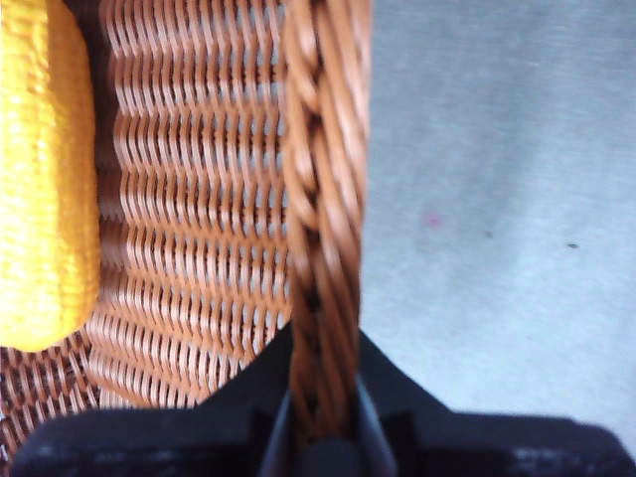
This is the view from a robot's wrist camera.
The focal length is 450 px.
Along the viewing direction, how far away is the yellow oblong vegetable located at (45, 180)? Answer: The camera is 178 mm from the yellow oblong vegetable located at (45, 180).
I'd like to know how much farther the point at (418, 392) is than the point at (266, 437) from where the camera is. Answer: Looks like 25 mm.
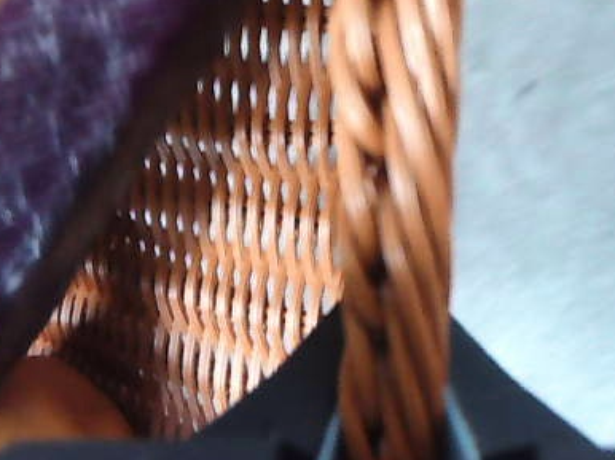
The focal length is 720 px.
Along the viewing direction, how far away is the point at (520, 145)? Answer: The camera is 297 mm from the point at (520, 145).
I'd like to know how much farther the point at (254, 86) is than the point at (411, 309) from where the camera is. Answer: Looks like 87 mm.
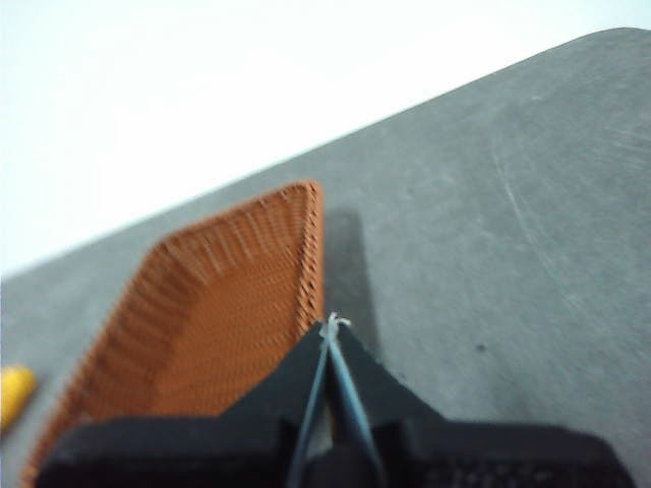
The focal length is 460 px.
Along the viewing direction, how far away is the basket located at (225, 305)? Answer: The camera is 431 mm from the basket located at (225, 305).
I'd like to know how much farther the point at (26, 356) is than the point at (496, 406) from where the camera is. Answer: Looks like 289 mm.
